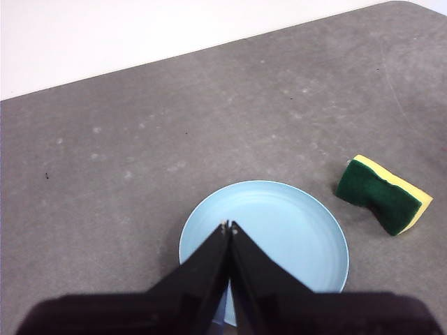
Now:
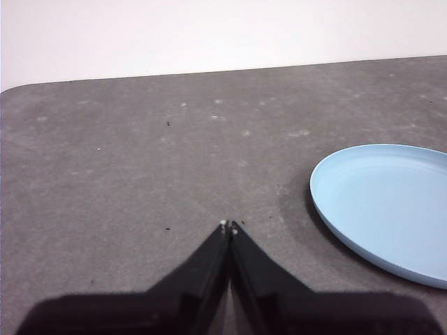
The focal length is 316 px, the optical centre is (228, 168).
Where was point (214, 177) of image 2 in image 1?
[100, 245]
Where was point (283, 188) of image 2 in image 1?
[162, 244]
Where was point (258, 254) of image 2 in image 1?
on the gripper
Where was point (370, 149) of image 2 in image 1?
[230, 189]
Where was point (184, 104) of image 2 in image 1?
[60, 140]
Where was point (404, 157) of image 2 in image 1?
[258, 191]
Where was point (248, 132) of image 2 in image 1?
[129, 174]
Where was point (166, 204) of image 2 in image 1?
[58, 292]
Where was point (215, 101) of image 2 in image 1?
[93, 130]
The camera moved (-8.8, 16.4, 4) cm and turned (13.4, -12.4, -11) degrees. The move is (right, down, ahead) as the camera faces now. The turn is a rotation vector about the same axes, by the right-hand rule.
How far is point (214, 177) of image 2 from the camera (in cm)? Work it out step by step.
In image 1: (100, 245)
Lens distortion: small
With the camera's turn undone = (100, 245) rotated by (-13.4, 12.4, 11) degrees = (148, 300)
Disparity in y = 300 - 177 = 123 px
Pixels from centre = 300 - 168 = 132 px
Depth = (focal length * move down - pixels from centre * move ahead) / disparity = (316 * 16.4 - 132 * 4) / 123 = (5182.4 - 528) / 123 = 4654.4 / 123 = 37.8 cm
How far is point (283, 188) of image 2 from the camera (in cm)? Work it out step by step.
In image 1: (162, 244)
Lens distortion: small
With the camera's turn undone = (162, 244) rotated by (-13.4, 12.4, 11) degrees = (207, 316)
Disparity in y = 316 - 188 = 128 px
Pixels from centre = 316 - 168 = 148 px
Depth = (focal length * move down - pixels from centre * move ahead) / disparity = (316 * 16.4 - 148 * 4) / 128 = (5182.4 - 592) / 128 = 4590.4 / 128 = 35.9 cm
